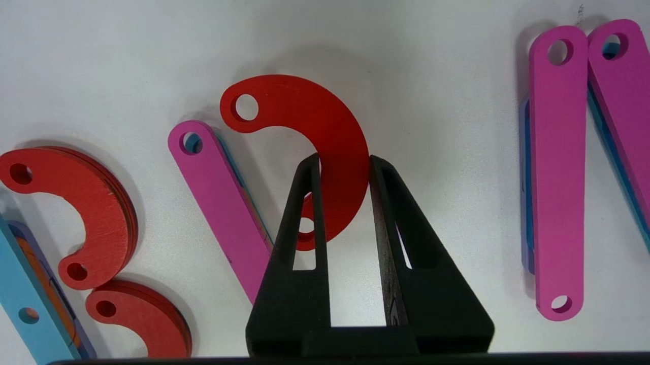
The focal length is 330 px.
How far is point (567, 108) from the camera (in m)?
0.127
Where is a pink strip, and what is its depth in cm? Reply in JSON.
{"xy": [223, 202], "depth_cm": 14.1}
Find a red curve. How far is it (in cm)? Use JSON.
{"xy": [325, 152], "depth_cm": 12.7}
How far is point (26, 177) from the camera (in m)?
0.147
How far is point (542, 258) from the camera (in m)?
0.146
